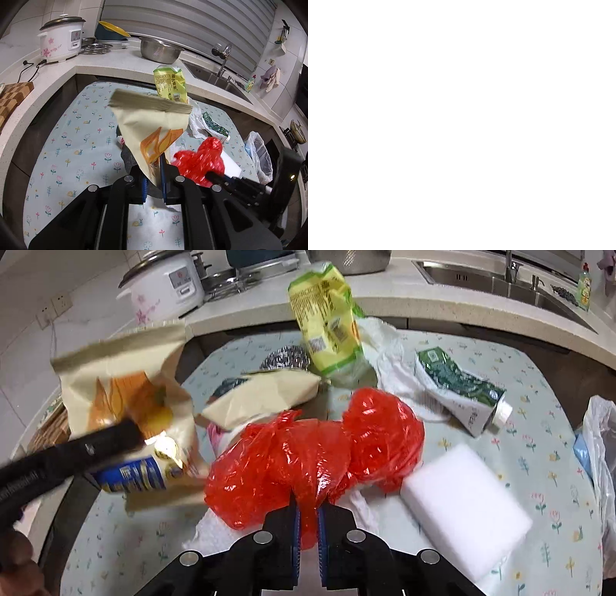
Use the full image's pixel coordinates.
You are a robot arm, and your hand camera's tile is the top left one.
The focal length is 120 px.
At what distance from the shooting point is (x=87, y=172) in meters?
0.200

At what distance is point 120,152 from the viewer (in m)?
0.256

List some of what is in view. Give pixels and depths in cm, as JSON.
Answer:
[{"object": "bench", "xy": [77, 134], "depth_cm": 25.4}, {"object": "cream paper bag", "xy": [152, 125], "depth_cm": 8.9}]

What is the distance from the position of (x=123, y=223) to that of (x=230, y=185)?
0.170 m

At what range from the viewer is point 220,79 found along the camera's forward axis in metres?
0.896

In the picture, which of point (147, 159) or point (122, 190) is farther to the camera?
point (147, 159)

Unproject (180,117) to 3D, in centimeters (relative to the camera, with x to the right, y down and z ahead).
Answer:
(2.5, -0.7, 10.9)

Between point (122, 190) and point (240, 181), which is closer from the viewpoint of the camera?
point (122, 190)

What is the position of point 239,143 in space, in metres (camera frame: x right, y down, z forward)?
(0.342, 0.075, 0.383)

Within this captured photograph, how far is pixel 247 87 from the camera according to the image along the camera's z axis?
2.987 ft

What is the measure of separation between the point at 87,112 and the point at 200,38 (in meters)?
1.051

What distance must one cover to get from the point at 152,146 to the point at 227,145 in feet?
1.223

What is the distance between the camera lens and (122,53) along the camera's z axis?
589mm

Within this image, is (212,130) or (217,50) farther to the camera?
(217,50)

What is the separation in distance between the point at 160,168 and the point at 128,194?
0.034 metres

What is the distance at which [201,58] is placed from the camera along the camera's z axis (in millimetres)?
895

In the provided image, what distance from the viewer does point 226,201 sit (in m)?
0.051

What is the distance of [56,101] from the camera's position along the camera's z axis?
30.3 centimetres
